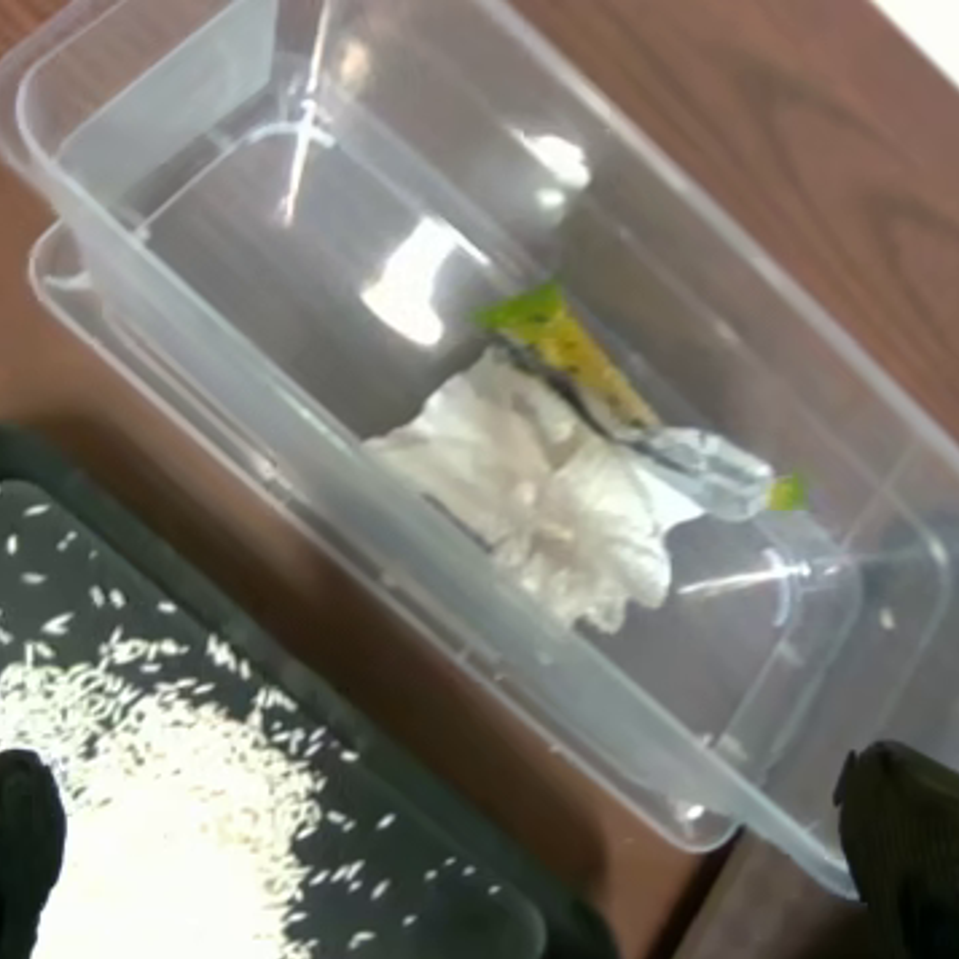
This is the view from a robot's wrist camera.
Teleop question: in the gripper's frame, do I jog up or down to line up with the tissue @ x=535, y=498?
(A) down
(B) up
A
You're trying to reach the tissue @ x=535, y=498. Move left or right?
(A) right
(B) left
A
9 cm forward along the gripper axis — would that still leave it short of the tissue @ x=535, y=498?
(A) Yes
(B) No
A
